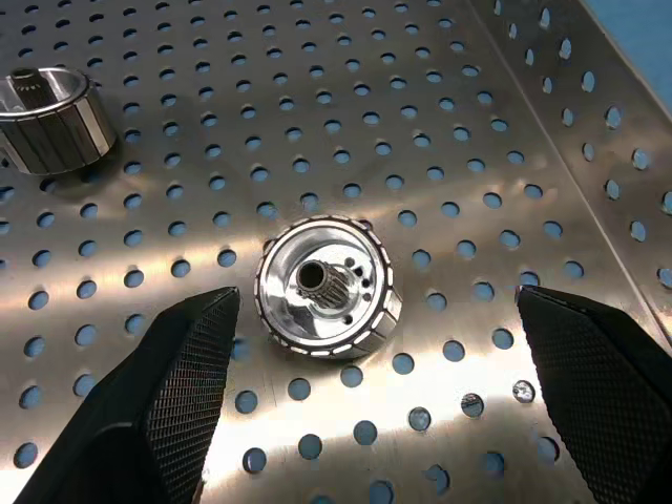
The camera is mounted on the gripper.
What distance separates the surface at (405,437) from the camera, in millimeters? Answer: 145 mm.
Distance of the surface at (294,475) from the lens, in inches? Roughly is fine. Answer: 6 in.
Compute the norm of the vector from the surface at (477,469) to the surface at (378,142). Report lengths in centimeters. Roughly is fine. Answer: 14 cm.
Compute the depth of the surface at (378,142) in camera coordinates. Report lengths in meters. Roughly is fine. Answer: 0.20 m.
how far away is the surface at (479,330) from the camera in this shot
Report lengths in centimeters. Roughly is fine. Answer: 16 cm.
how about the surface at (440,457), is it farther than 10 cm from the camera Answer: Yes.
